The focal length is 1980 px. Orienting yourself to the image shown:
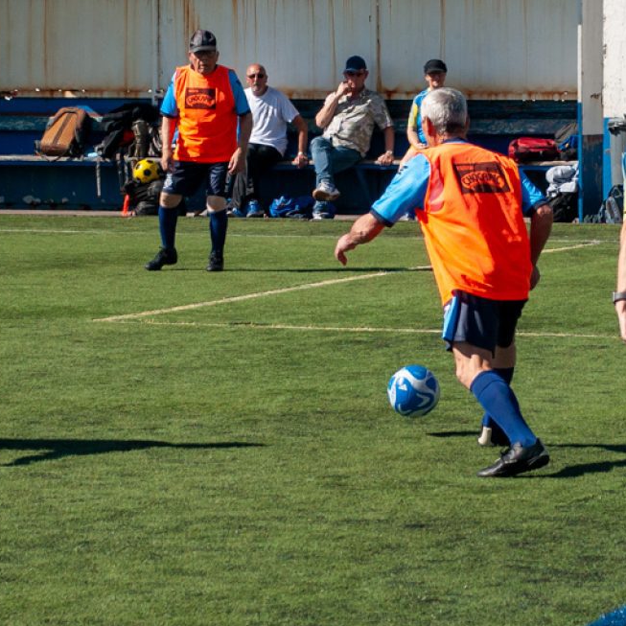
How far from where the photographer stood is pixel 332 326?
12386mm

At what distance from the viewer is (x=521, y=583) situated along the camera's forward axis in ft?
19.7

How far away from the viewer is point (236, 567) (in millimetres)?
6213

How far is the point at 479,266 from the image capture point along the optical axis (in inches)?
302

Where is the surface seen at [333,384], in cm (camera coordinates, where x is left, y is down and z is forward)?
(-10, 37, 1007)

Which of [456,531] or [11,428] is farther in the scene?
[11,428]

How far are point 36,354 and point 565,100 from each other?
1181 centimetres

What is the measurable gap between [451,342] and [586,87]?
45.0 ft

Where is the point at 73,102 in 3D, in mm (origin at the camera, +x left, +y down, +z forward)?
(2879, -2535, 23673)

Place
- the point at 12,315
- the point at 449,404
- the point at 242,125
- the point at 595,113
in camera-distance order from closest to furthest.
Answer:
1. the point at 449,404
2. the point at 12,315
3. the point at 242,125
4. the point at 595,113

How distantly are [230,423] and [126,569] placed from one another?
2775 mm

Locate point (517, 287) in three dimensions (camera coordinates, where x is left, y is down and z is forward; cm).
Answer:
(-80, -10, 775)

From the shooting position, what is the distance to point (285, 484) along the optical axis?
7.56 meters

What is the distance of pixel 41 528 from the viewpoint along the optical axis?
22.2ft

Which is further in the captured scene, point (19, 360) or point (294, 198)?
point (294, 198)

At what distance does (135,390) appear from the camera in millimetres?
9876

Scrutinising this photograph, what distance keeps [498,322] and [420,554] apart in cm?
170

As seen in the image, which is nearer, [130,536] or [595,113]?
[130,536]

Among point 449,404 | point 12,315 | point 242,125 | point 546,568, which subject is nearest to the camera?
point 546,568

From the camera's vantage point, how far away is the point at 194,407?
937 centimetres

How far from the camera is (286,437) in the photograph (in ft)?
28.2

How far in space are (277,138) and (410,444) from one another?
13.5 m

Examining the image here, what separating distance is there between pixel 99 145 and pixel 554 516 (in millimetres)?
16427
